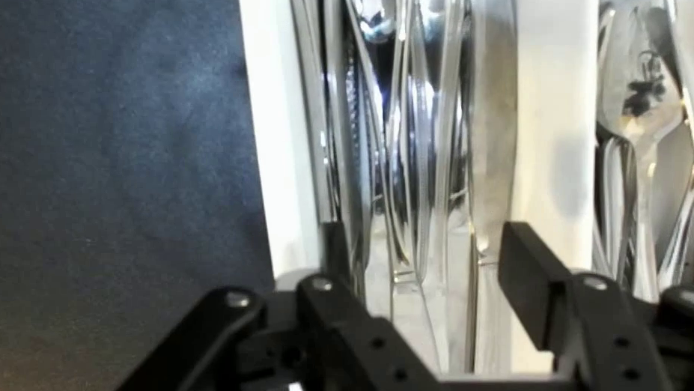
i need the depth for point (2, 347)
Give it in centimeters. No need to be exact. Tell me briefly.
Roughly 23 cm from the viewpoint.
What is the distance between the camera and point (533, 30)? Give it in centimeters. No need to be exact. Answer in a sentence.
It's 19 cm away.
depth from camera for point (101, 122)
Give it in centimeters. No need to be exact. Answer in a sentence.
That's 21 cm.
Compute the norm of the vector from point (101, 122) to point (444, 105). Give it in centimeters. No need to be exact. Tell me briefly.
Straight line: 13 cm.
What distance is there between point (2, 347) and point (444, 315)? Give it in centimeters. No need to be exact. Answer in a sentence.
It's about 18 cm.
camera to point (444, 315) distance pls
Give it in centimeters. No need to be exact. Answer in a sentence.
The camera is 21 cm from point (444, 315).
closer one? point (444, 105) / point (611, 367)
Tell me briefly.
Closer: point (611, 367)
